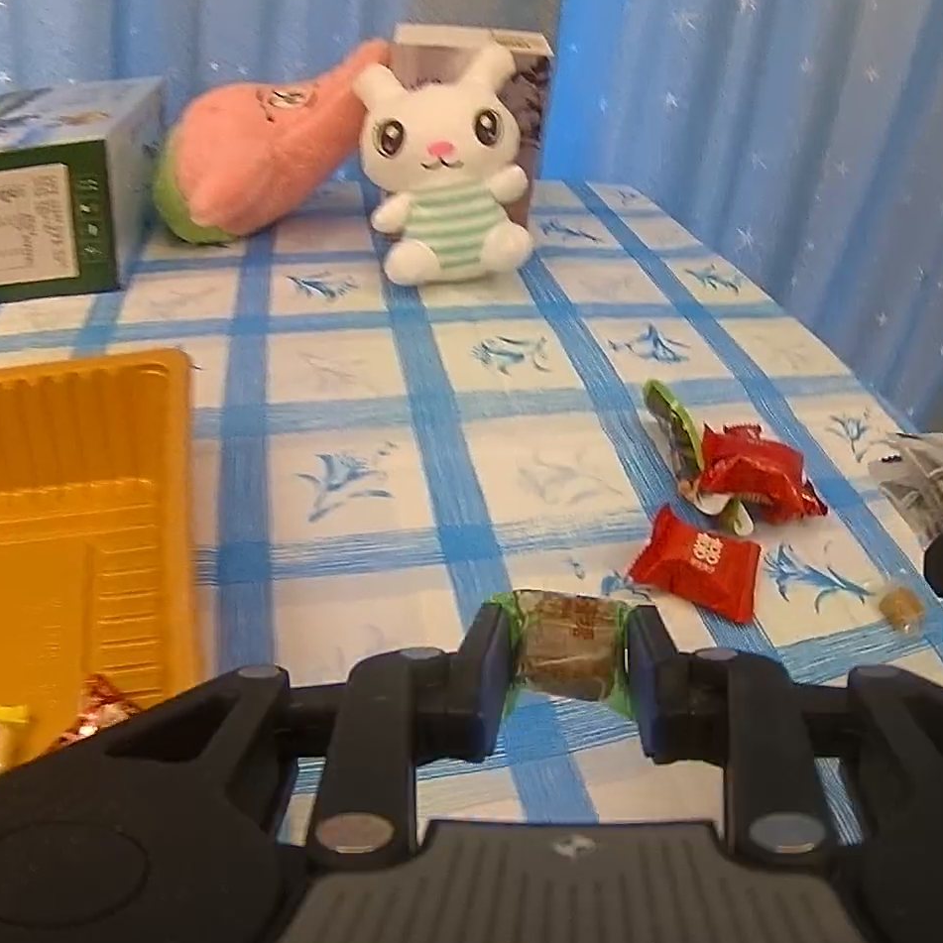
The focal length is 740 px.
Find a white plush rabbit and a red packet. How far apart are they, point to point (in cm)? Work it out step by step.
White plush rabbit: pixel (440, 143), depth ≈ 51.9 cm
Red packet: pixel (704, 568), depth ≈ 35.8 cm
Gap across the image ≈ 33.0 cm
Depth gap = 51.9 - 35.8 = 16.1 cm
Straight-line distance = sqrt(gap across the image^2 + depth gap^2) = sqrt(33.0^2 + 16.1^2) = 36.7 cm
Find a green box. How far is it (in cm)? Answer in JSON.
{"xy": [33, 196], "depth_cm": 42.8}
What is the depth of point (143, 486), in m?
0.357
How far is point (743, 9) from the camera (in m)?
0.721
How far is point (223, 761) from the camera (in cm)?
6.9
